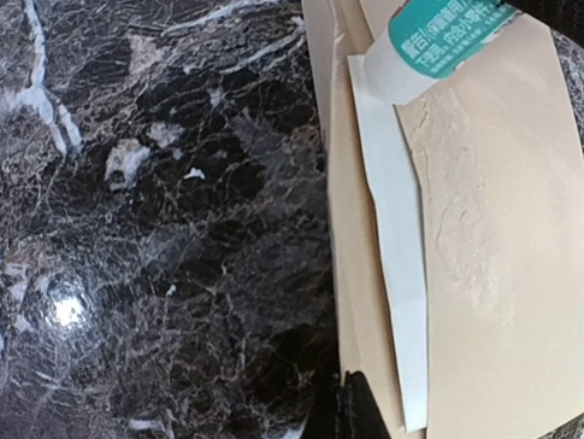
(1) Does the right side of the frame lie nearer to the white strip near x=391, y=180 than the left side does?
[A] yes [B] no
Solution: [A] yes
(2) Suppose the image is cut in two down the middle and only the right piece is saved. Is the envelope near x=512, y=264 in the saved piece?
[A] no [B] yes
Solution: [B] yes
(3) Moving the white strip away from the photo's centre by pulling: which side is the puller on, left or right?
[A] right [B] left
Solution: [A] right
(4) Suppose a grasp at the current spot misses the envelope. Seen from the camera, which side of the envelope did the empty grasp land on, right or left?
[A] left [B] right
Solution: [A] left
